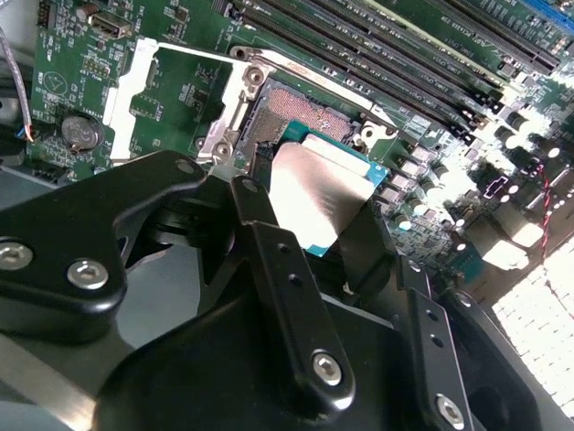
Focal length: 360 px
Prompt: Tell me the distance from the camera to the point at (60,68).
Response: 19 cm

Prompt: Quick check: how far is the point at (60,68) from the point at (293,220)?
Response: 15 cm

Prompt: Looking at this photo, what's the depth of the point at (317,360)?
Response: 6 cm

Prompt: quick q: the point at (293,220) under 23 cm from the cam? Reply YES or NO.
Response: YES

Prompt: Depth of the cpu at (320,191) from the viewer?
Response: 15 cm

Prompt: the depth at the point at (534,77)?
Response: 19 cm

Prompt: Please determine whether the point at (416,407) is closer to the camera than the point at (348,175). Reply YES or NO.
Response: YES

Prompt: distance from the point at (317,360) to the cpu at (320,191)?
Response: 9 cm

